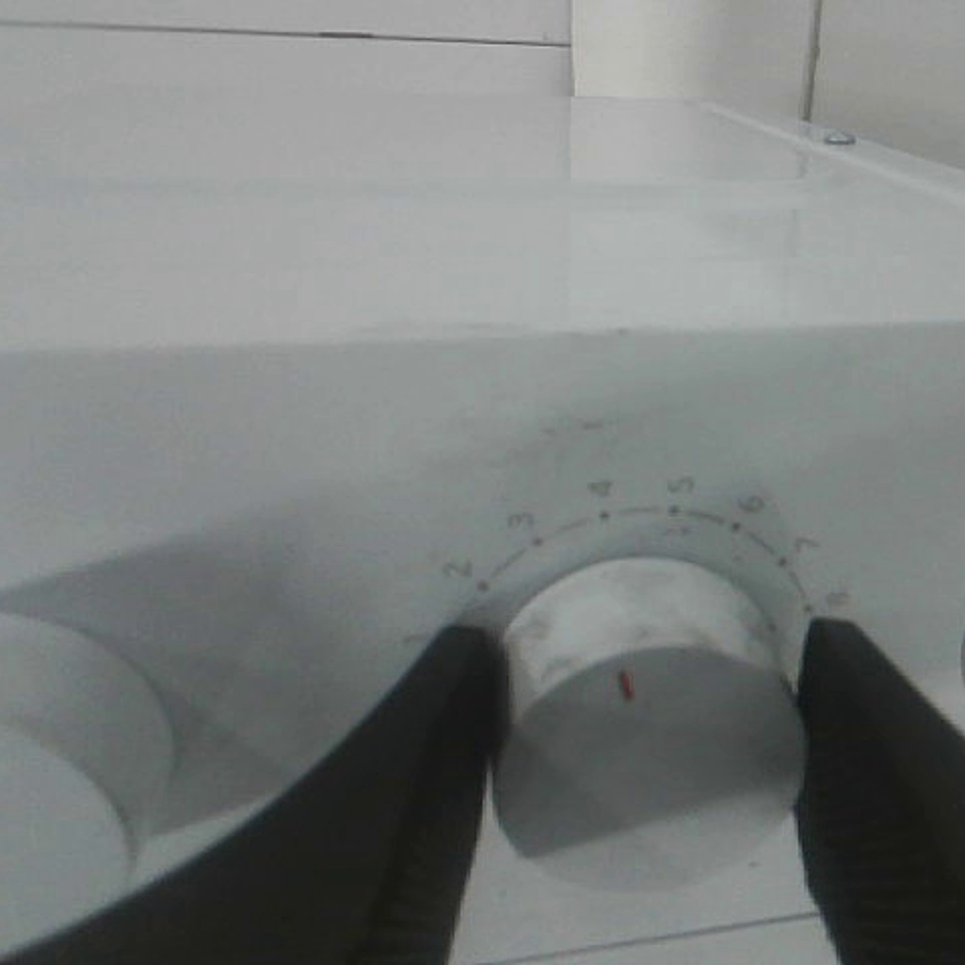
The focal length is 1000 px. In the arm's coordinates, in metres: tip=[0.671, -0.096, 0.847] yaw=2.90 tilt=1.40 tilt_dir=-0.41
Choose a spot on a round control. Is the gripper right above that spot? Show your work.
Round control: at (650, 762)
Going straight down, the gripper lands at: (636, 705)
Error right in the image ~ 0.013 m
Error up in the image ~ -0.001 m
Image right, in the arm's axes = (cos(yaw), sin(yaw)) = (cos(2.90), sin(2.90)) = (-0.971, 0.239)
Image up, in the arm's axes = (-sin(yaw), cos(yaw)) = (-0.239, -0.971)
Move = error right * image right + error up * image up = 0.013 * (-0.971, 0.239) + (-0.001) * (-0.239, -0.971) = (-0.012, 0.004) m
New position = tip + move = (0.671, -0.096) + (-0.012, 0.004) = (0.659, -0.092) m
Length of the move = sqrt((-0.012)**2 + 0.004**2) = 0.013 m
Lined up (within 0.02 m)? 0.013 < 0.02, so yes
